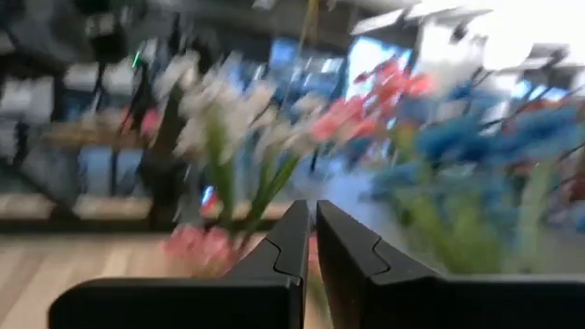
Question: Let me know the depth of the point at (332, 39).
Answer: 4.55 m

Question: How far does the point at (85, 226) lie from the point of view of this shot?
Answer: 0.57 m

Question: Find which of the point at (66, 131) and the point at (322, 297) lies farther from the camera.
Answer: the point at (66, 131)

